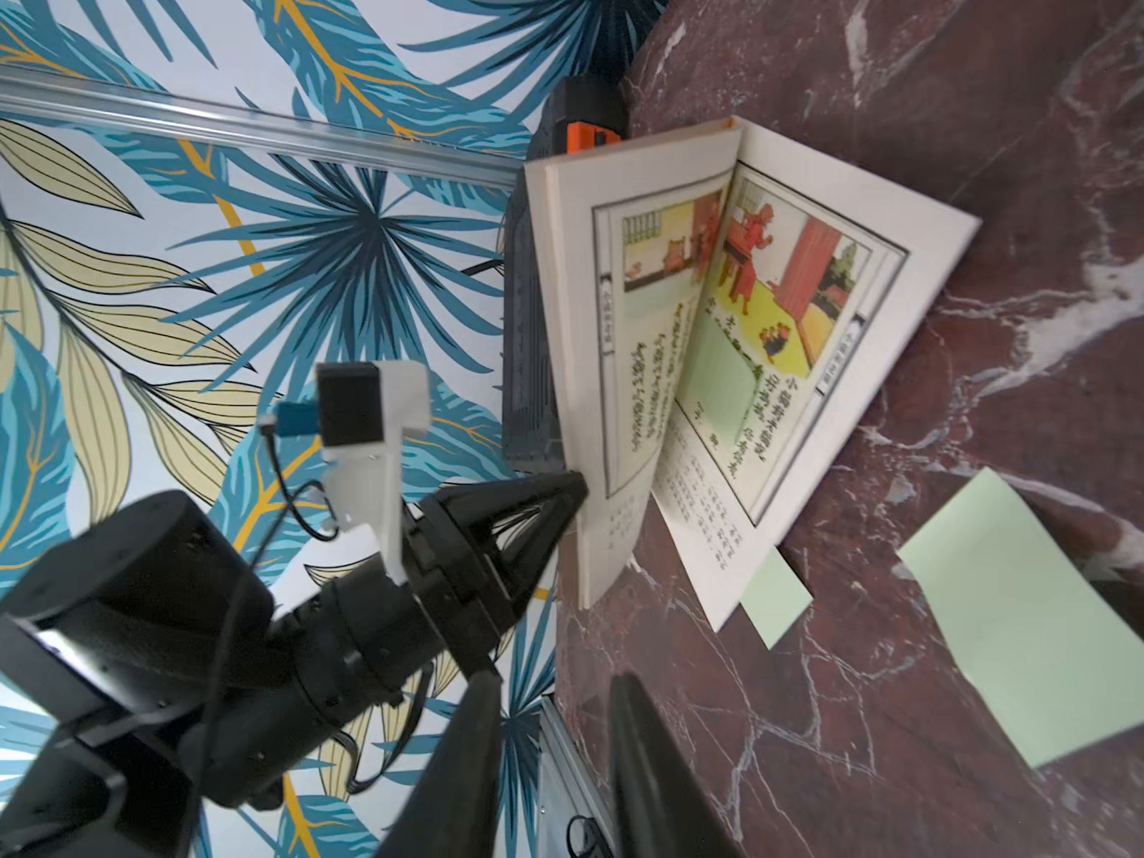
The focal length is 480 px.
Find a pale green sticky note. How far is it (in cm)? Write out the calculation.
Pixel: (1070, 681)
Edge pixels: (975, 686), (1089, 585)
Span in the image = sqrt((1089 - 975)**2 + (686 - 585)**2) = 152 px
Physical span ~ 5.2 cm
Depth = focal length * physical span / span in the image = 480 * 5.2 / 152 = 16.4 cm
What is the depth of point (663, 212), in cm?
23.7
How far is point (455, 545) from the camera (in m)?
0.209
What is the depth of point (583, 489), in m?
0.271
